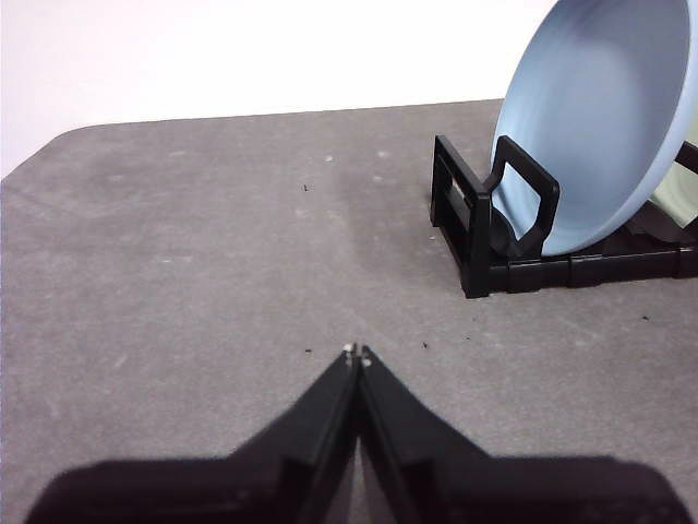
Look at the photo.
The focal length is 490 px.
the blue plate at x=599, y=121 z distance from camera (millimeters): 348
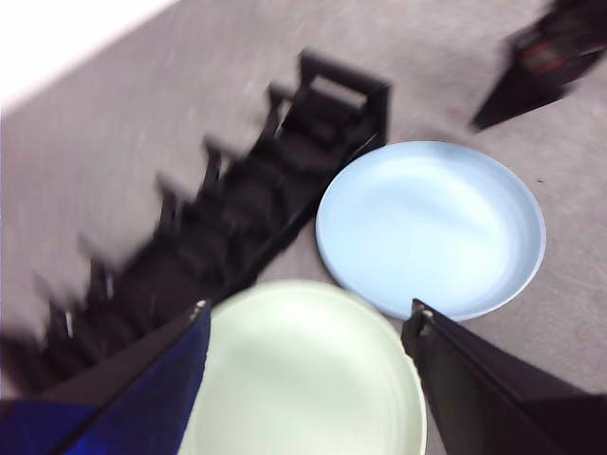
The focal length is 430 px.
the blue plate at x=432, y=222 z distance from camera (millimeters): 422
